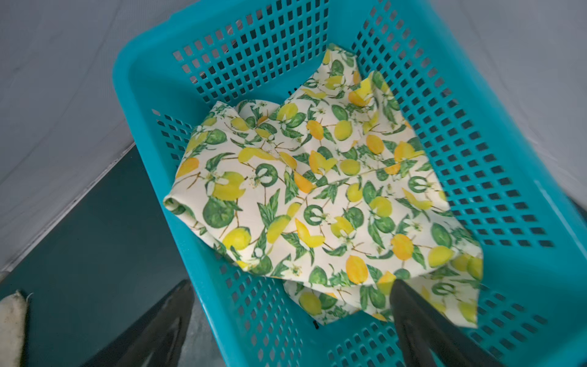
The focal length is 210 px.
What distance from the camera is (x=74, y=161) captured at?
245 millimetres

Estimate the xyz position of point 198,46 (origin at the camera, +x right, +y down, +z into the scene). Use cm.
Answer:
(-9.0, -12.1, 20.3)

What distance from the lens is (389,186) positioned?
0.733 feet

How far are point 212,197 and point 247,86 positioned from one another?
166 mm

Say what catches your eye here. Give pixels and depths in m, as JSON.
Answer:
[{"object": "cream lemon-print skirt", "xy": [317, 190], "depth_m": 0.200}, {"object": "teal plastic basket", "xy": [254, 47], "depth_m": 0.220}]

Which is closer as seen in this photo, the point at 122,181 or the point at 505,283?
the point at 505,283

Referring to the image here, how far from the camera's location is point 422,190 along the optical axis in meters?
0.222

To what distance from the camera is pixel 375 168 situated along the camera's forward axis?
226mm

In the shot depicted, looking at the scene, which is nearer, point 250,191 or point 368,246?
point 250,191

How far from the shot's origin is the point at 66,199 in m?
0.252

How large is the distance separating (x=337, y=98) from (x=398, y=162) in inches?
3.85

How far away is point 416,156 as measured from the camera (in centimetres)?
22.1

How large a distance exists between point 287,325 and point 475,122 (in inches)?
9.27

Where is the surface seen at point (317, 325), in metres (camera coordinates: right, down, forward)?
(0.030, 0.153, 0.227)

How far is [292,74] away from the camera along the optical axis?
27.2cm

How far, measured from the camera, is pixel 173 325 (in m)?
0.080

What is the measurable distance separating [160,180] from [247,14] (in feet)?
0.515

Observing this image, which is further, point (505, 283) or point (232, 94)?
point (232, 94)
